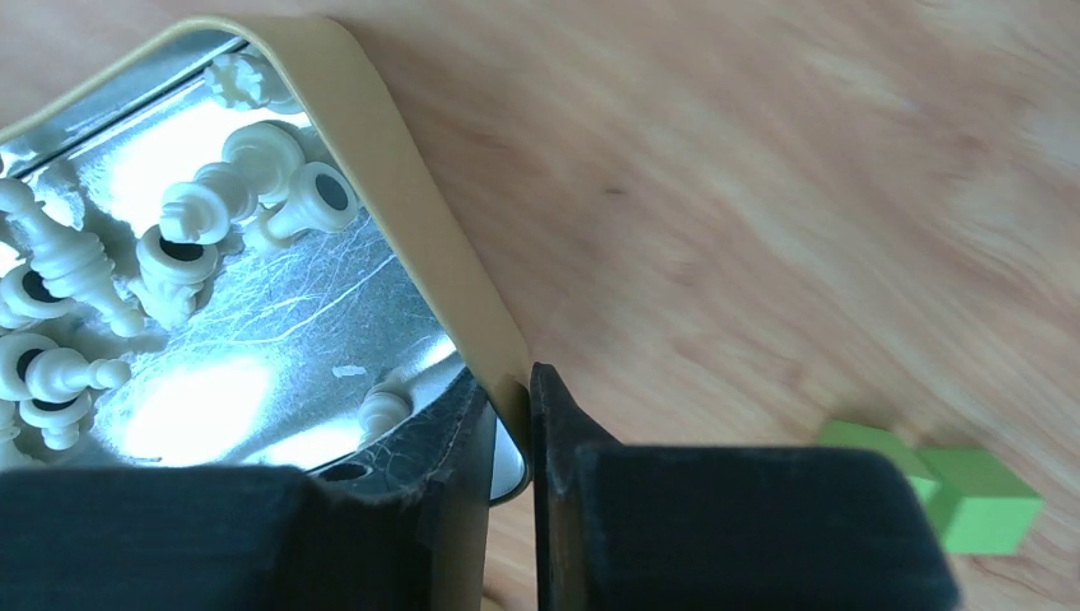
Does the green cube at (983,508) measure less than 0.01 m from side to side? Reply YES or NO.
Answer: NO.
